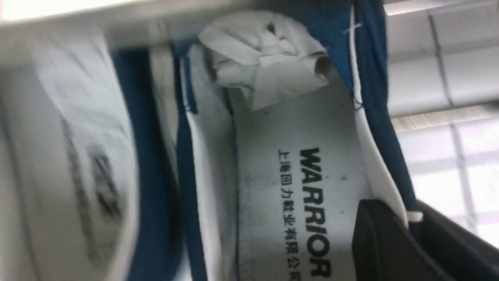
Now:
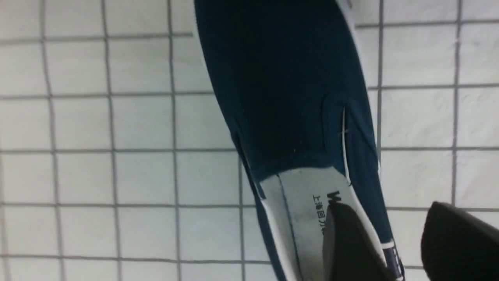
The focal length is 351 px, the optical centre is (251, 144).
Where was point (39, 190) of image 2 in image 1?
out of view
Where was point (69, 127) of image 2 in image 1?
out of view
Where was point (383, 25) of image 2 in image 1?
out of view
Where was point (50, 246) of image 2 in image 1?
out of view
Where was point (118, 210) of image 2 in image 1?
out of view
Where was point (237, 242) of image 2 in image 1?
out of view
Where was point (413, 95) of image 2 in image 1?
out of view
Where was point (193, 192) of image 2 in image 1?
out of view
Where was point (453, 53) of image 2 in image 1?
out of view
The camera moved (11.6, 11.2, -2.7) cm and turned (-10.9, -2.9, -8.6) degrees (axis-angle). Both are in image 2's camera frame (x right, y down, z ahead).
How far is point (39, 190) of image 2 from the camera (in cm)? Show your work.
Match in image 1: out of view, so can't triangulate
Estimated depth ≈ 27.8 cm
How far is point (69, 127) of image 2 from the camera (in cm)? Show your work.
Match in image 1: out of view, so can't triangulate
Estimated depth ≈ 27.2 cm
